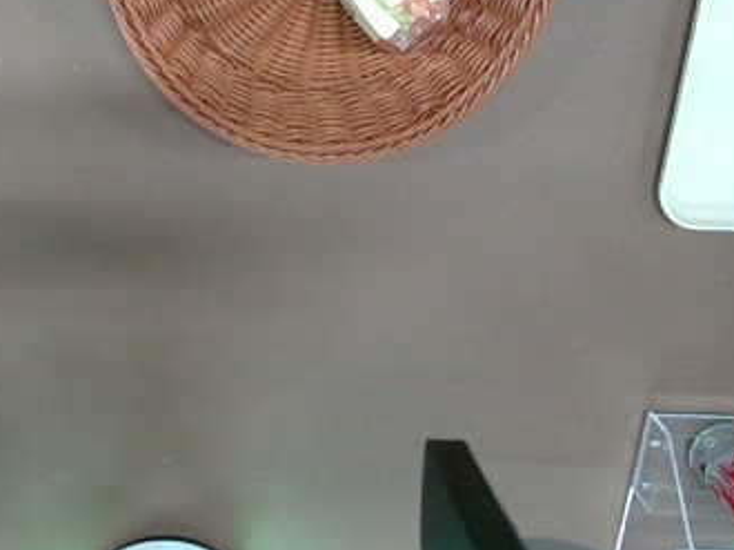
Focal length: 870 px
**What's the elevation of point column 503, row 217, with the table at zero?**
Approximately 0.0 inches

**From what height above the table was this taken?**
Approximately 24.2 inches

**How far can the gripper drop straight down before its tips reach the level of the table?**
Approximately 18.7 inches

